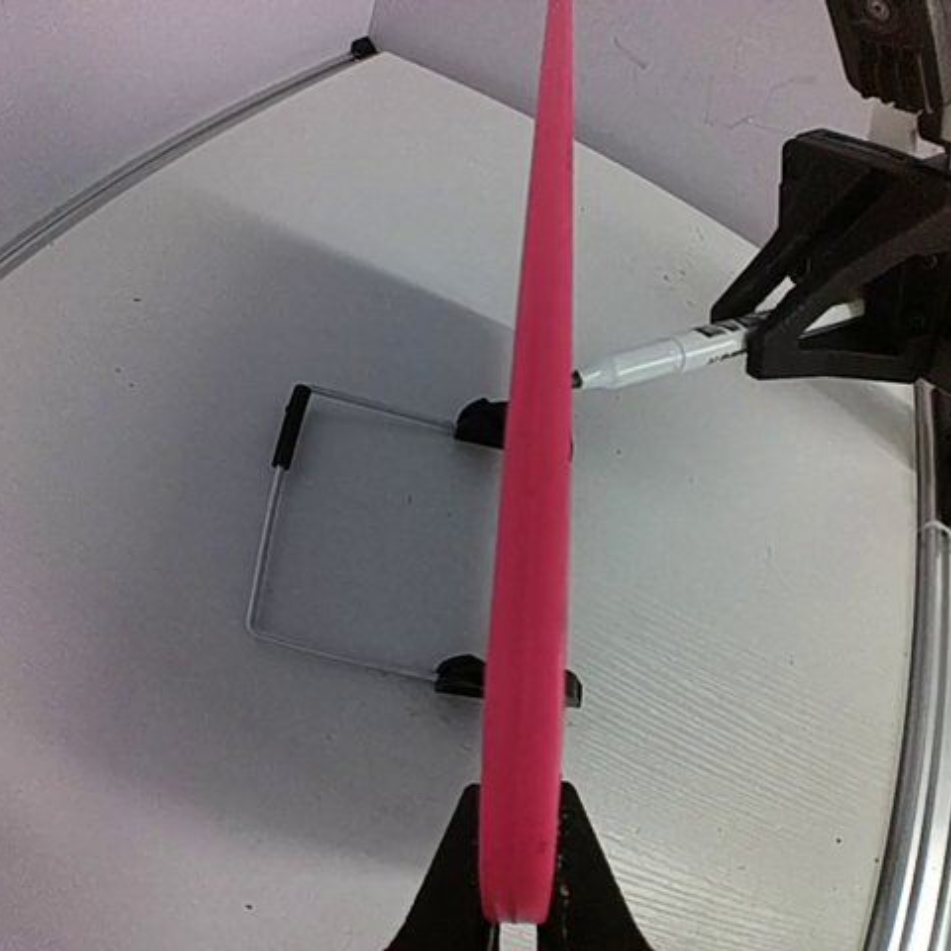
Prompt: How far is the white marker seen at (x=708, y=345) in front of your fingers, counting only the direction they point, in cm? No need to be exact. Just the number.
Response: 10

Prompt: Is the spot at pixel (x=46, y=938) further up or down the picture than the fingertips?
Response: down

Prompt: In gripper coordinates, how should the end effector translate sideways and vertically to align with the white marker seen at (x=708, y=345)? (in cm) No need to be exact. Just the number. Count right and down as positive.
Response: +5, -4

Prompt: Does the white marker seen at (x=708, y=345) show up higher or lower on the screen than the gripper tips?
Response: higher

